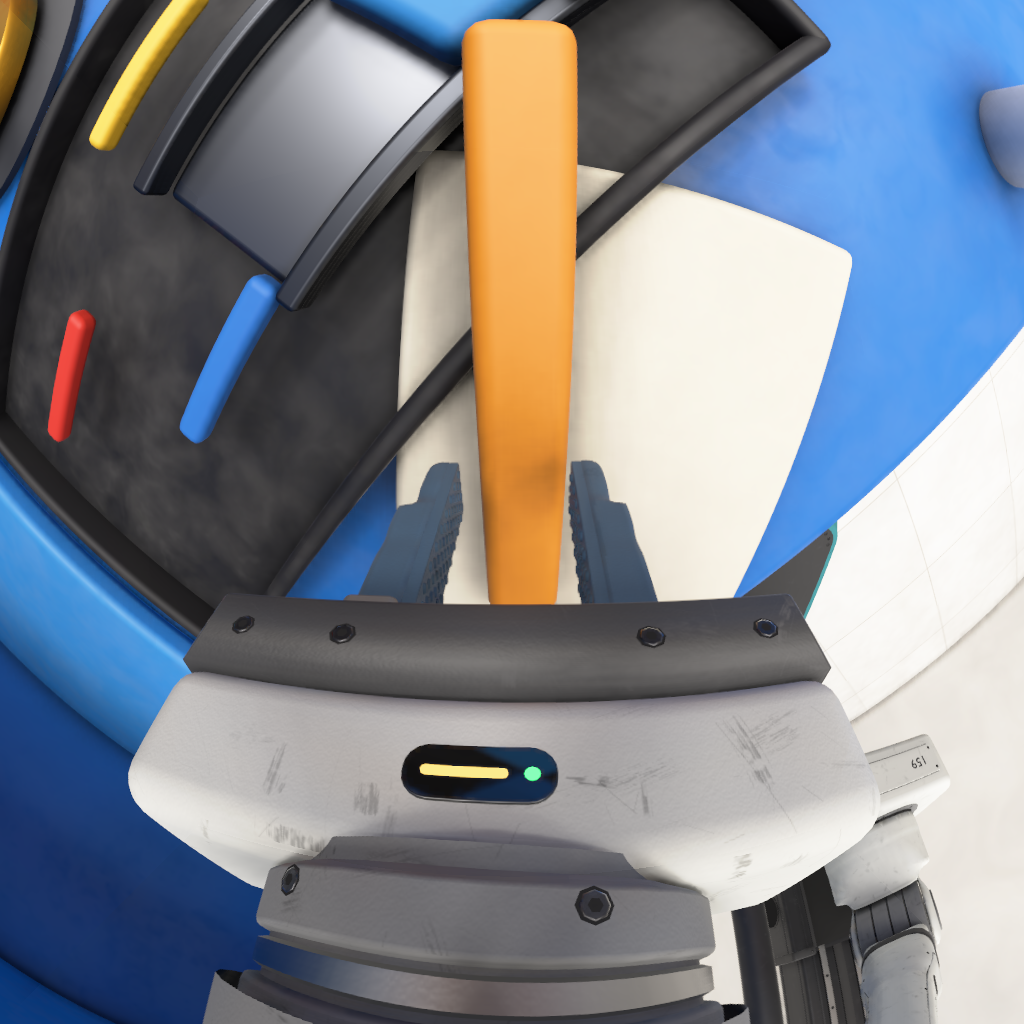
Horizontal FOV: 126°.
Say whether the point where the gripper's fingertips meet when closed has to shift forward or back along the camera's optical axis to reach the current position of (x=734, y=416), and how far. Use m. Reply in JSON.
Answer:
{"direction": "forward", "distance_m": 0.032}

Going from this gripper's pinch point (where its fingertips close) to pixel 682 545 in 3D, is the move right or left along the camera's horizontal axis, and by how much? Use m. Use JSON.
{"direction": "right", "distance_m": 0.089}

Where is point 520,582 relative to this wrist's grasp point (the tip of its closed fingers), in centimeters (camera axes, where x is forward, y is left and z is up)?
(5.0, -0.3, -4.2)

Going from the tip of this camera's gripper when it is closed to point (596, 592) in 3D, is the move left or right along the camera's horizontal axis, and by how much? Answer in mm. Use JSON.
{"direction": "right", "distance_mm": 17}

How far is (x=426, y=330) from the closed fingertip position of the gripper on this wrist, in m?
0.08

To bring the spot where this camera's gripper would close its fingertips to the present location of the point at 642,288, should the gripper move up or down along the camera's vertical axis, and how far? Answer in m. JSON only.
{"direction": "up", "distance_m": 0.082}

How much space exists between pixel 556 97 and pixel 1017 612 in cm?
260.1

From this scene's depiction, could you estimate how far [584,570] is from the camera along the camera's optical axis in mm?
112

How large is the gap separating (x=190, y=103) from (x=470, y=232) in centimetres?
14.9

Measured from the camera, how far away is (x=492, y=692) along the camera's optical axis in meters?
0.06

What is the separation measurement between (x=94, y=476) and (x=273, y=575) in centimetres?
16.9

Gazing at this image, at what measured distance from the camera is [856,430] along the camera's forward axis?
0.22 meters

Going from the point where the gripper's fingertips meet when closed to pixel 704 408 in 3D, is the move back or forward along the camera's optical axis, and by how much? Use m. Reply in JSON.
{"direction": "forward", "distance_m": 0.031}

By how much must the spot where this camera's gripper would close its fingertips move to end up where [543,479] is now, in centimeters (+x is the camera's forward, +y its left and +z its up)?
(1.6, -1.1, 0.3)

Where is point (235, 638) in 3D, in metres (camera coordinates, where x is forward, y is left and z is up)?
(0.070, 0.049, -0.022)

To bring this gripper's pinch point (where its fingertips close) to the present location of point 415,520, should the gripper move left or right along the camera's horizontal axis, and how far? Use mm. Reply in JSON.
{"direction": "left", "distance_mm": 28}

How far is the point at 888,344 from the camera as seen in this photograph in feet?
0.62

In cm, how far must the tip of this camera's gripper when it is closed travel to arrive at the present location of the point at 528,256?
7.8

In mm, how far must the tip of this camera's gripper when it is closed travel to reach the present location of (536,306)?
62

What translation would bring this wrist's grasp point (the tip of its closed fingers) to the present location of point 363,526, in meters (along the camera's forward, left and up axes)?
(0.102, 0.089, -0.018)
